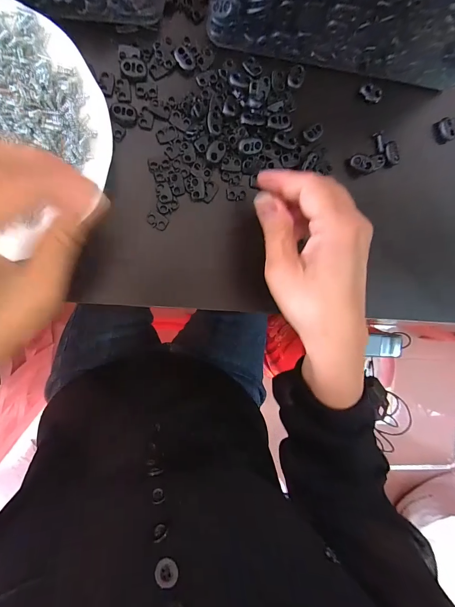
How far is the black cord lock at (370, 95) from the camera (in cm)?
28.3
